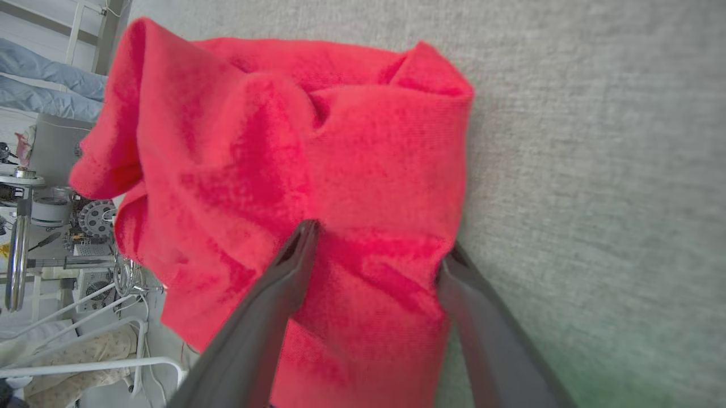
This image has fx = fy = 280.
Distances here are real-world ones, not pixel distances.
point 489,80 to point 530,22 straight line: 1.8 centimeters
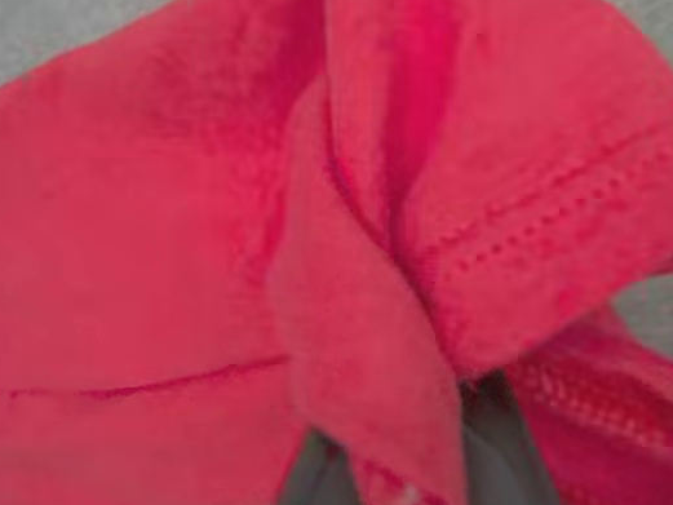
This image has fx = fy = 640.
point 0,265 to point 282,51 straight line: 12.1 centimeters
